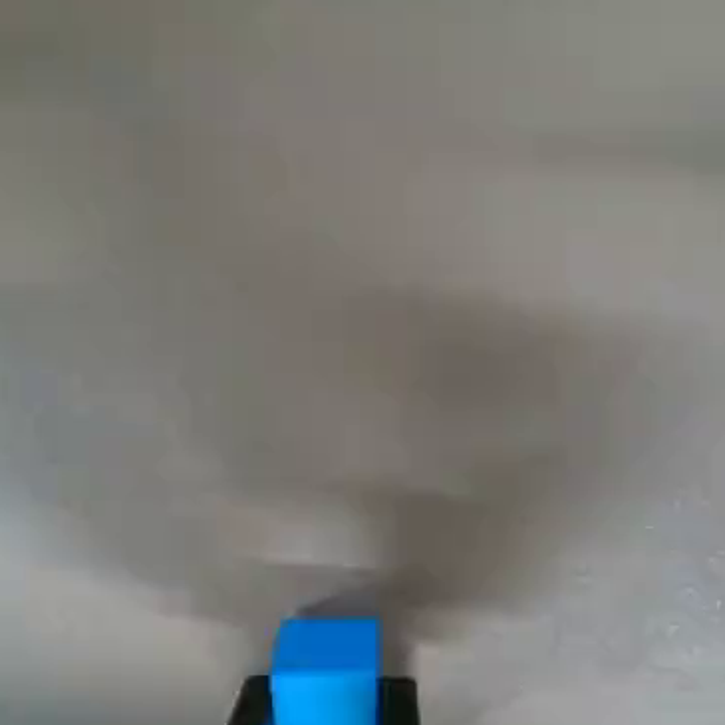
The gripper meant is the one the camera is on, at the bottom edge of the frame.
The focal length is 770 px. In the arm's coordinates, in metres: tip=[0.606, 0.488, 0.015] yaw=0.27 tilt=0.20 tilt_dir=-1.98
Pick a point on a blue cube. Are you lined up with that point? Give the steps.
Blue cube: at (326, 706)
Where the gripper would land: (335, 709)
Error right in the picture ≈ 0.002 m
Error up in the picture ≈ 0.012 m
Picture right, in the arm's axes = (cos(yaw), sin(yaw)) = (cos(0.27), sin(0.27)) = (0.964, 0.267)
Picture up, in the arm's axes = (-sin(yaw), cos(yaw)) = (-0.267, 0.964)
Move = error right × picture right + error up × picture up = 0.002 × (0.964, 0.267) + 0.012 × (-0.267, 0.964) = (-0.001, 0.012) m
New position = tip + move = (0.606, 0.488) + (-0.001, 0.012) = (0.605, 0.500) m
Length of the move = √((-0.001)² + 0.012²) = 0.012 m
Lined up (within 0.02 m)? 0.012 < 0.02, so yes
